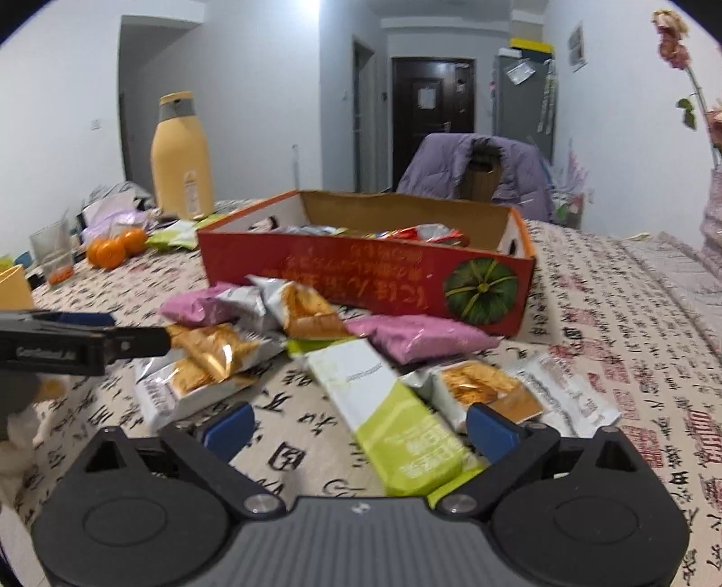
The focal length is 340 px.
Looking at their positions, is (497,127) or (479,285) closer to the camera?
(479,285)

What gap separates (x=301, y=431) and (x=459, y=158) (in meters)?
1.170

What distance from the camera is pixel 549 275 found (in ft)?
1.247

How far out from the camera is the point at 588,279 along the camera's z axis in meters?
0.373

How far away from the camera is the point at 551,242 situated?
50.7 cm

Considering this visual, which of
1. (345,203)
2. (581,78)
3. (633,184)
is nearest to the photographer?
(345,203)

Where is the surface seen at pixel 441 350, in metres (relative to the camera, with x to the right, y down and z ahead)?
(0.048, 0.014, 0.200)

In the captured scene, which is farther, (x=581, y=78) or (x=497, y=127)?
(x=497, y=127)

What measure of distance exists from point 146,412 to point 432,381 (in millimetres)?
181

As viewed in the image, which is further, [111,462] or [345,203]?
[345,203]

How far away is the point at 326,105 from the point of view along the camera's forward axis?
245.3 cm

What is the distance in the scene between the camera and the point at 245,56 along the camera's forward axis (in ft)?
7.166

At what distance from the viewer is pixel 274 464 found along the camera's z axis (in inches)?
6.57

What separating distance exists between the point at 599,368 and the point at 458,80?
15.664ft

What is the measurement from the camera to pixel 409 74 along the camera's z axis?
142.29 inches

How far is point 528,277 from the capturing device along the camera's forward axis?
22.8 cm

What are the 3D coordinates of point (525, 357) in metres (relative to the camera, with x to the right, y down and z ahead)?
(0.128, 0.025, 0.242)

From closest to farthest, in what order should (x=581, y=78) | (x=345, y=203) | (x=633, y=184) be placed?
(x=345, y=203) → (x=633, y=184) → (x=581, y=78)

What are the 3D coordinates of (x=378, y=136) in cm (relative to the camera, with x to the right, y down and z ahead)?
(21.8, -247.9, 388.9)

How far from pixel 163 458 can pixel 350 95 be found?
12.066 ft

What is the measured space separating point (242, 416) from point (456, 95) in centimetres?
487.6

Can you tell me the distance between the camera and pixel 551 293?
338 millimetres

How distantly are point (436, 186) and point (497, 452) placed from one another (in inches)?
46.66
